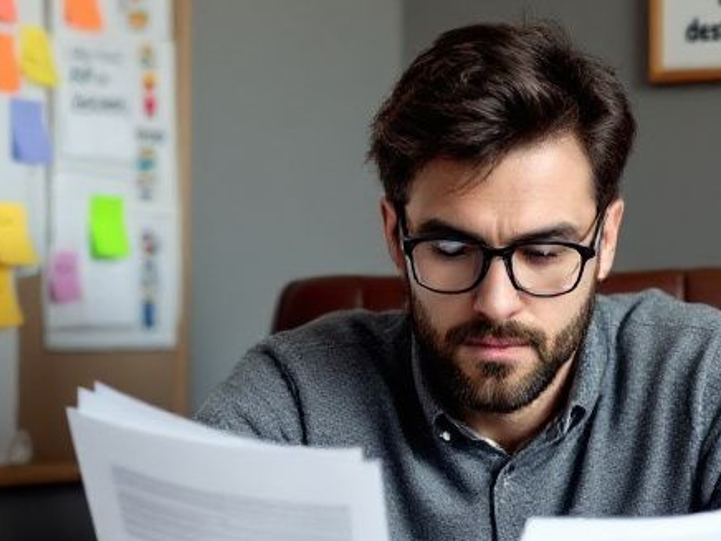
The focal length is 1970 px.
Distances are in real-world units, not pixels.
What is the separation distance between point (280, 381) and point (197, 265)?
1.03 metres

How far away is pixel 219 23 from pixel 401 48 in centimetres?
45

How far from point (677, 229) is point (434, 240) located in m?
1.37

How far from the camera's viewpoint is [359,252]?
321 centimetres

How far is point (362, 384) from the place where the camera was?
6.18 feet

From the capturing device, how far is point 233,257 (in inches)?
117

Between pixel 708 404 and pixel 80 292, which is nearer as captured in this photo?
pixel 708 404

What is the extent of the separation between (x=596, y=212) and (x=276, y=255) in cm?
131

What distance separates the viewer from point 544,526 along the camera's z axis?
116 cm

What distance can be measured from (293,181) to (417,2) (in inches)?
16.8

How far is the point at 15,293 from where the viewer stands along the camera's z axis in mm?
2555

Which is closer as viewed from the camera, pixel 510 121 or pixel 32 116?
pixel 510 121

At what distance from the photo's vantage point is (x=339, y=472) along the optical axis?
1.16 metres

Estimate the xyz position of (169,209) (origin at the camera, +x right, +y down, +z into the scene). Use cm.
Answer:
(-27, -9, 281)

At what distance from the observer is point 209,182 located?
2.92 m

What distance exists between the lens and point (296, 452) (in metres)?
1.16

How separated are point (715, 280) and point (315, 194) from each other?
0.91 metres

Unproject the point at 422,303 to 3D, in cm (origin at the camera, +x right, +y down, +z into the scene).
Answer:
(6, 3, 176)

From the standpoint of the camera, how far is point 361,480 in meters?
1.16

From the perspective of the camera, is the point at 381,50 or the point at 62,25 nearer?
the point at 62,25

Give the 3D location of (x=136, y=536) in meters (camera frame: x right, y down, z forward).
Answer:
(-0.15, 0.17, 1.28)

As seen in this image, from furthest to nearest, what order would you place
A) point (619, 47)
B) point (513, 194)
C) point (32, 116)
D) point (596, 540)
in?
point (619, 47)
point (32, 116)
point (513, 194)
point (596, 540)

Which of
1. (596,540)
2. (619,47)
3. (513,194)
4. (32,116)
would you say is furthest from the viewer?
(619,47)
